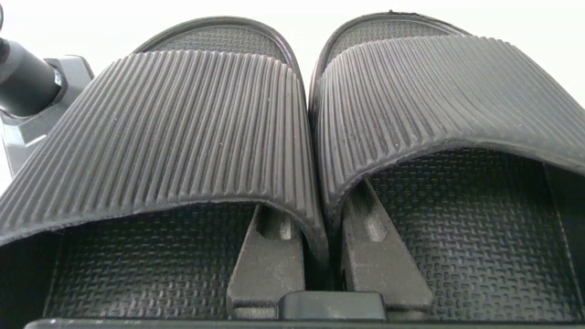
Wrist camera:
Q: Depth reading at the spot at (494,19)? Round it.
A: 16 inches
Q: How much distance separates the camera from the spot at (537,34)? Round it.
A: 15 inches
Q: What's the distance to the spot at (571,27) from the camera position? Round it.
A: 14 inches
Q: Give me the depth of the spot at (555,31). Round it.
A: 15 inches
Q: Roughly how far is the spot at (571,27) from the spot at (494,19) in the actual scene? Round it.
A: 3 inches
